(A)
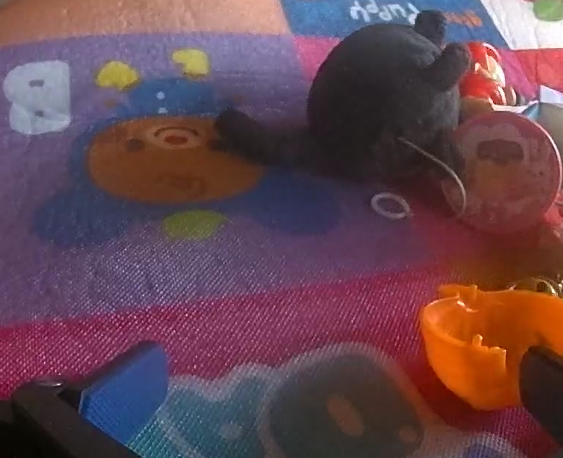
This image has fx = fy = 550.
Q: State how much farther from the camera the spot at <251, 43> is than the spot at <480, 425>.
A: 17.1 centimeters
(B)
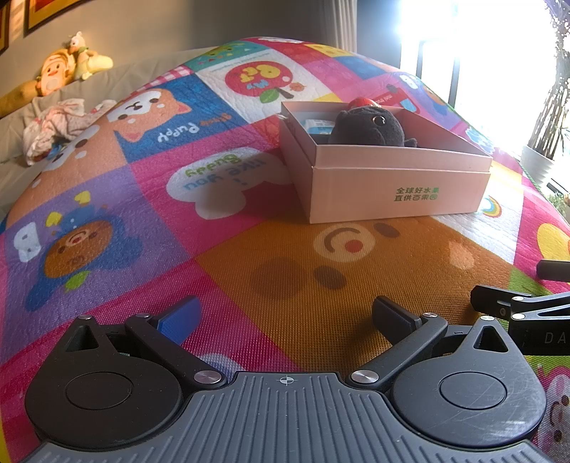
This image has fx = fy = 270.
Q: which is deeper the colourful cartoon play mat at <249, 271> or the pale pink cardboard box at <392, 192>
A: the pale pink cardboard box
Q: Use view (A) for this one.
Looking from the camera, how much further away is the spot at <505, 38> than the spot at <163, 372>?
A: 28.3 centimeters
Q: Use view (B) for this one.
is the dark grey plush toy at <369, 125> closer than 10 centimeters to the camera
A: no
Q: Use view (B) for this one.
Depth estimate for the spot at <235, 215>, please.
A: 23.8 centimeters
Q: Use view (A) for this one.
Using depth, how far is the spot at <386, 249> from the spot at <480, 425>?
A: 8.7 centimeters
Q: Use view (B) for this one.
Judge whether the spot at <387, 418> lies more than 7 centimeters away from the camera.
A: no
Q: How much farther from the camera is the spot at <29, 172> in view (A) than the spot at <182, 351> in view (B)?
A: 16.5 centimeters
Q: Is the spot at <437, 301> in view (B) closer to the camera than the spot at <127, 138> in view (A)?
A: yes
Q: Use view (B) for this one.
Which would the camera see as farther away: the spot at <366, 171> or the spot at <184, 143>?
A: the spot at <184, 143>
